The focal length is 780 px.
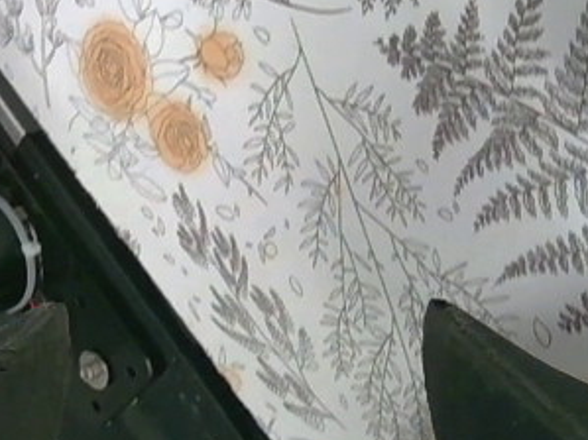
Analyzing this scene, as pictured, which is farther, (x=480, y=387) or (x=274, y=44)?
(x=274, y=44)

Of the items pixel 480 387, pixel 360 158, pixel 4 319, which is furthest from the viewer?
pixel 4 319

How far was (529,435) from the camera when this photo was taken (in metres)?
0.094

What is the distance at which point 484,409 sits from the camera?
0.368 ft

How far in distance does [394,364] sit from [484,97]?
0.100 m

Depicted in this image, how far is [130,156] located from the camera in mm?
318

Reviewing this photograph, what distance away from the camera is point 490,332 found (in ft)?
0.412

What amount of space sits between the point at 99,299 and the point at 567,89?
0.732ft

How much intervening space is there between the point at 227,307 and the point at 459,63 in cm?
13.9

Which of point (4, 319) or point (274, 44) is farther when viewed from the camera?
point (4, 319)

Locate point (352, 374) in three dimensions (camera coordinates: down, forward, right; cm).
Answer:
(5.7, 28.5, 2.1)

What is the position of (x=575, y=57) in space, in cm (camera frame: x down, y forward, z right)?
(-4.4, 21.1, 7.5)

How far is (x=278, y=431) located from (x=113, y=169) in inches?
5.08

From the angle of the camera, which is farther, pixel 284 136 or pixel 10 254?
pixel 10 254

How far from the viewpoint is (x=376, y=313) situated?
27.2 cm

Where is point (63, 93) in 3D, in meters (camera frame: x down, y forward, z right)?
(-0.055, 0.329, -0.100)

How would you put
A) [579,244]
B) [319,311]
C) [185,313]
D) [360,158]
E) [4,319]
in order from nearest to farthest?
1. [579,244]
2. [360,158]
3. [319,311]
4. [185,313]
5. [4,319]

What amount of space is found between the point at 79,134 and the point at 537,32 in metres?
0.198

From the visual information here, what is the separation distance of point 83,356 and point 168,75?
150 millimetres

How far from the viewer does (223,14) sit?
271 millimetres

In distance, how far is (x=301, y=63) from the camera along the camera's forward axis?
25.9 cm

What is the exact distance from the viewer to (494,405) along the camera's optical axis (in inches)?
4.25

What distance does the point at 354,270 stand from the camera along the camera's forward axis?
10.70 inches
